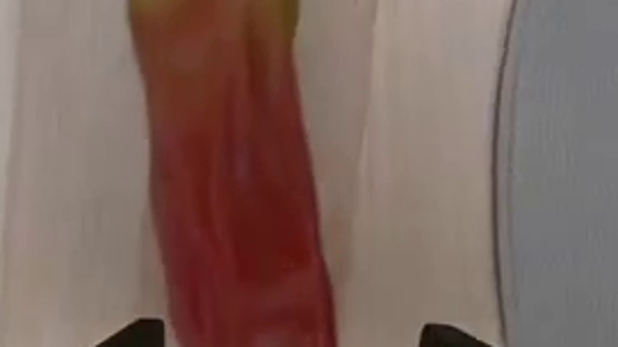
Report the depth value at the spot at pixel (370, 268). [meters] A rough figure will do.
Answer:
0.18
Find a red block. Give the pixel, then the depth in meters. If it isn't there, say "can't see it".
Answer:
can't see it
